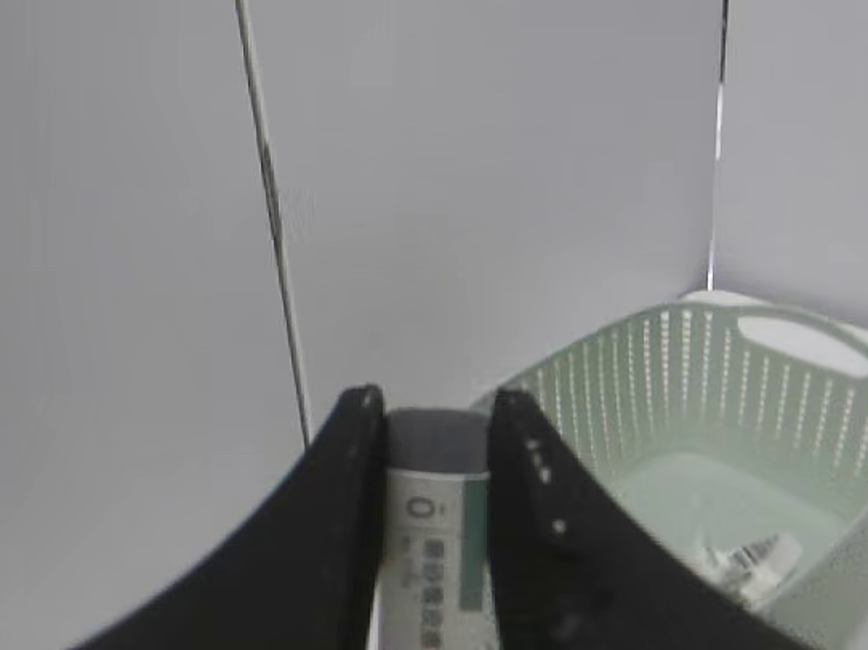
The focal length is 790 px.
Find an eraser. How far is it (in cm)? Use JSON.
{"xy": [438, 556], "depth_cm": 10.2}
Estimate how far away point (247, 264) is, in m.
0.347
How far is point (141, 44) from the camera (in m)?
0.290
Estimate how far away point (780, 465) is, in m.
0.416
